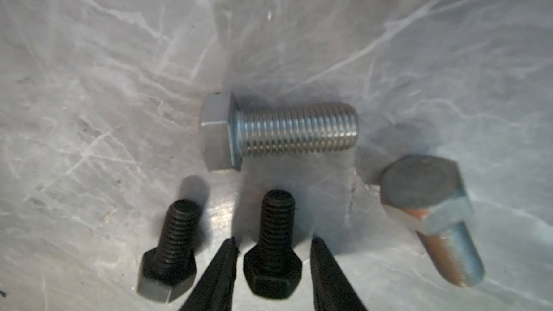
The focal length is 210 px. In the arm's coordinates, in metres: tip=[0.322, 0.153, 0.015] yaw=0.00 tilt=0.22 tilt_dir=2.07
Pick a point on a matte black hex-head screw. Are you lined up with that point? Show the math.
Matte black hex-head screw: pixel (166, 268)
Spot straight below the gripper: (270, 249)
Offset right in the picture ≈ -0.041 m
Offset up in the picture ≈ 0.000 m
Picture right, in the arm's axes = (cos(yaw), sin(yaw)) = (cos(0.00), sin(0.00)) = (1.000, 0.000)
Picture up, in the arm's axes = (-sin(yaw), cos(yaw)) = (0.000, 1.000)
Move = offset right × picture right + offset up × picture up = -0.041 × (1.000, 0.000) + 0.000 × (0.000, 1.000) = (-0.041, 0.000) m
Goal = tip + move = (0.322, 0.153) + (-0.041, 0.000) = (0.281, 0.153) m
Length of the move = √((-0.041)² + 0.000²) = 0.041 m
Lined up (within 0.02 m)? 0.041 ≥ 0.02, so no
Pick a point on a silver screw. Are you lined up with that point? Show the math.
Silver screw: pixel (319, 127)
Spot straight below the gripper: (270, 249)
Offset right in the picture ≈ 0.017 m
Offset up in the picture ≈ 0.057 m
Picture right, in the arm's axes = (cos(yaw), sin(yaw)) = (cos(0.00), sin(0.00)) = (1.000, 0.000)
Picture up, in the arm's axes = (-sin(yaw), cos(yaw)) = (0.000, 1.000)
Move = offset right × picture right + offset up × picture up = 0.017 × (1.000, 0.000) + 0.057 × (0.000, 1.000) = (0.017, 0.057) m
Goal = tip + move = (0.322, 0.153) + (0.017, 0.057) = (0.339, 0.210) m
Length of the move = √(0.017² + 0.057²) = 0.059 m
Lined up (within 0.02 m)? 0.059 ≥ 0.02, so no
